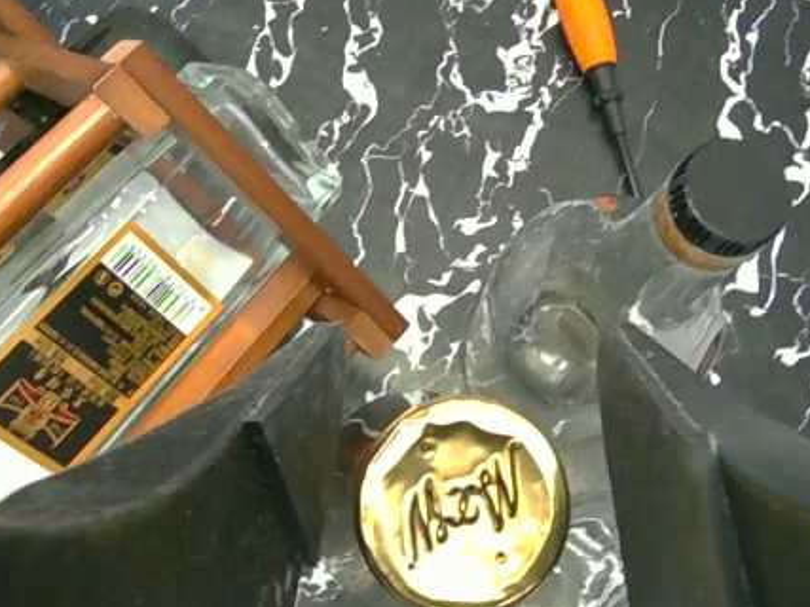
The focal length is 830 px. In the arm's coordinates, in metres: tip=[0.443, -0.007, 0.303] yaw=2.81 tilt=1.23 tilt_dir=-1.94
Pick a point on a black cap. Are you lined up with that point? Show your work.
Black cap: at (729, 194)
Where the gripper would land if lowered vertically: (407, 463)
Offset right in the image ≈ 0.065 m
Offset up in the image ≈ 0.041 m
Image right, in the arm's axes = (cos(yaw), sin(yaw)) = (cos(2.81), sin(2.81)) = (-0.946, 0.326)
Image up, in the arm's axes = (-sin(yaw), cos(yaw)) = (-0.326, -0.946)
Move = offset right × image right + offset up × image up = 0.065 × (-0.946, 0.326) + 0.041 × (-0.326, -0.946) = (-0.075, -0.018) m
Goal = tip + move = (0.443, -0.007) + (-0.075, -0.018) = (0.368, -0.025) m
Distance to move = √((-0.075)² + (-0.018)²) = 0.077 m
Lined up (within 0.02 m)? 0.077 ≥ 0.02, so no
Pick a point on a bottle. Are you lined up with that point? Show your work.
Bottle: at (40, 363)
Where the gripper would land if lowered vertically: (407, 463)
Offset right in the image ≈ -0.117 m
Offset up in the image ≈ 0.015 m
Image right, in the arm's axes = (cos(yaw), sin(yaw)) = (cos(2.81), sin(2.81)) = (-0.946, 0.326)
Image up, in the arm's axes = (-sin(yaw), cos(yaw)) = (-0.326, -0.946)
Move = offset right × image right + offset up × image up = -0.117 × (-0.946, 0.326) + 0.015 × (-0.326, -0.946) = (0.106, -0.052) m
Goal = tip + move = (0.443, -0.007) + (0.106, -0.052) = (0.549, -0.059) m
Distance to move = √(0.106² + (-0.052)²) = 0.118 m
Lined up (within 0.02 m)? 0.118 ≥ 0.02, so no
